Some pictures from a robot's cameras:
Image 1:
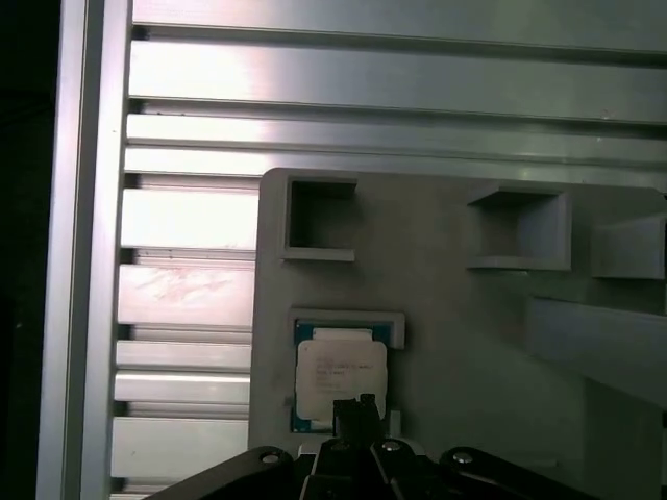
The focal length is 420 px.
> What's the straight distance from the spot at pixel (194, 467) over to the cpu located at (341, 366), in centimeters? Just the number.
9.7
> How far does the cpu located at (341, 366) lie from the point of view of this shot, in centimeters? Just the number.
19.7
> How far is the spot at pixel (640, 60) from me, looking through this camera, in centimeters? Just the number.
23.0
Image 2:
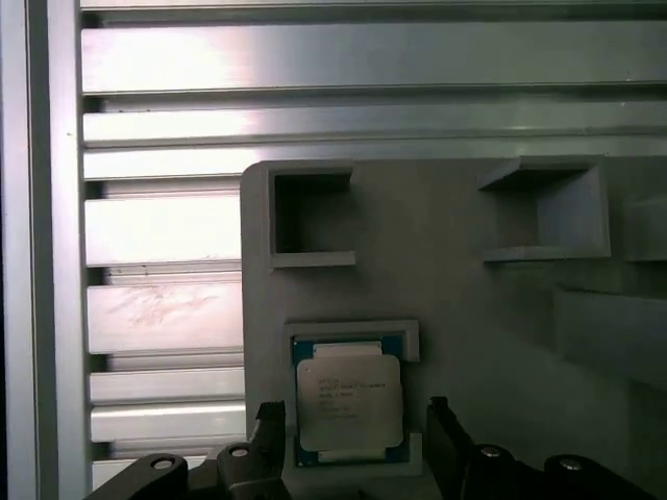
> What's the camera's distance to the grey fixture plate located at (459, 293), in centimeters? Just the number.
18.7
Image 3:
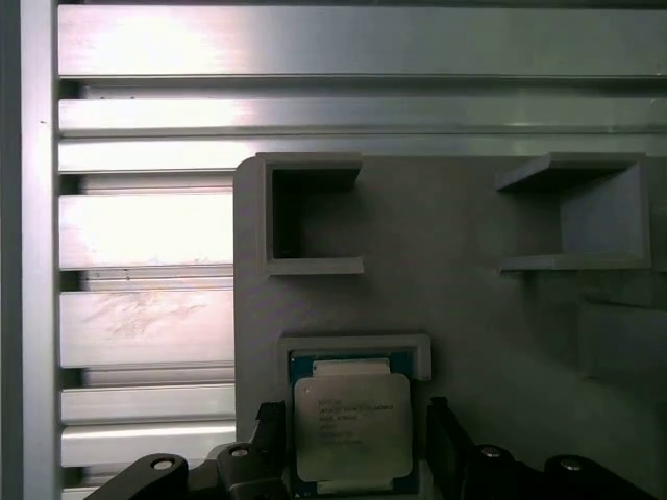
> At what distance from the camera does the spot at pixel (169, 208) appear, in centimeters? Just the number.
17.1
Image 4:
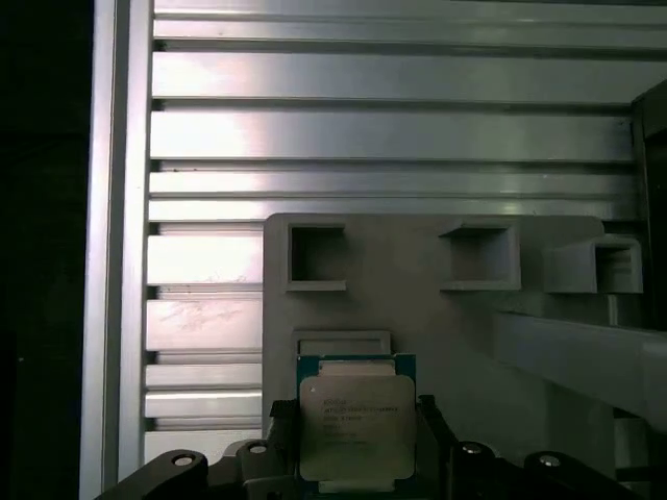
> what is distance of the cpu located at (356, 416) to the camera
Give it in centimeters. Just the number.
15.0
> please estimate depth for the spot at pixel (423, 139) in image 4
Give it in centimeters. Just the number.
27.0
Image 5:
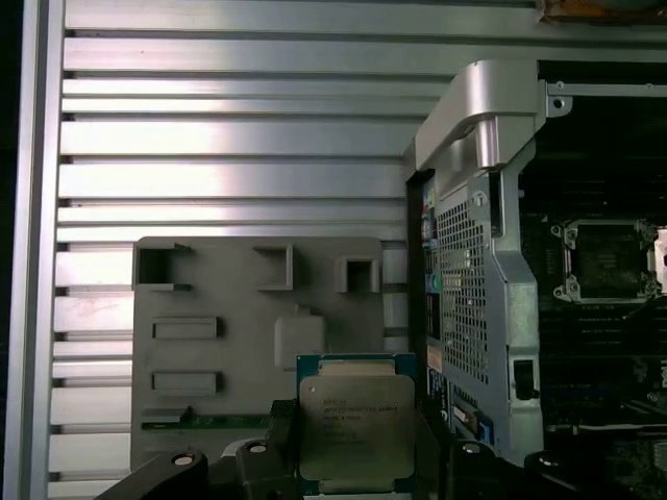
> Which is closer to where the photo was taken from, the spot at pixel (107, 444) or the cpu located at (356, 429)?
cpu located at (356, 429)
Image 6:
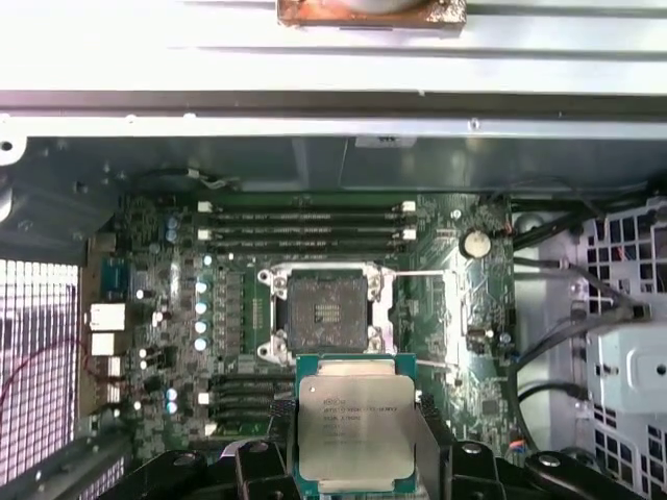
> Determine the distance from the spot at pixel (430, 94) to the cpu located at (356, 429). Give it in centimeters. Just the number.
13.4
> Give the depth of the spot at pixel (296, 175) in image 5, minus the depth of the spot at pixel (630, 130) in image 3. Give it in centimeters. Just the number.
20.0
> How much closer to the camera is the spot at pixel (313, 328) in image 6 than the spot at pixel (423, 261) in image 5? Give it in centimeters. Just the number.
5.7
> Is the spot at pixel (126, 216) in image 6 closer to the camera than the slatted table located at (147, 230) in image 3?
no
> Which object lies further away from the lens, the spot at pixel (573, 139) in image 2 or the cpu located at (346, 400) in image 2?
spot at pixel (573, 139) in image 2
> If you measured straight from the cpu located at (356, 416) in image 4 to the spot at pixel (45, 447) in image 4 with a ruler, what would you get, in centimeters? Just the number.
122.7
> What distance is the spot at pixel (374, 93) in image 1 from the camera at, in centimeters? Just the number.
22.3
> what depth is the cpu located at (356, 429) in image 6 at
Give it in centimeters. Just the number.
15.1
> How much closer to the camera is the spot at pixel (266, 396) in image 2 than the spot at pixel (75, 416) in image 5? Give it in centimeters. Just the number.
17.5
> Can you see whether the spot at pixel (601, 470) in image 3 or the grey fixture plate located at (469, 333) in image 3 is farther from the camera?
grey fixture plate located at (469, 333) in image 3
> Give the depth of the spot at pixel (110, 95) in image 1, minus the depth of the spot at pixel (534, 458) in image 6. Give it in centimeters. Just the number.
11.1
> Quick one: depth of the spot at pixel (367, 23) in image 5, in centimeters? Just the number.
39.6
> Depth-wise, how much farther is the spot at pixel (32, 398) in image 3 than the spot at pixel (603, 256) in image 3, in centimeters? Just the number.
3.4
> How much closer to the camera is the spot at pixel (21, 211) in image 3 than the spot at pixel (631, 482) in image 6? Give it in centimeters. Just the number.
11.2
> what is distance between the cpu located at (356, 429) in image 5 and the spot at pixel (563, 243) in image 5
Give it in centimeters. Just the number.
30.0
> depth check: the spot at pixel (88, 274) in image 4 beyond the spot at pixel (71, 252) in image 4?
no
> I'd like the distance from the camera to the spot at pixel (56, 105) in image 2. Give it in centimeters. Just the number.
18.9
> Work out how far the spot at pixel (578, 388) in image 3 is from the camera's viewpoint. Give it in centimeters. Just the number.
17.1
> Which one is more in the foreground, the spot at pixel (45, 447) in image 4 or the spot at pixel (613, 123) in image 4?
spot at pixel (613, 123) in image 4
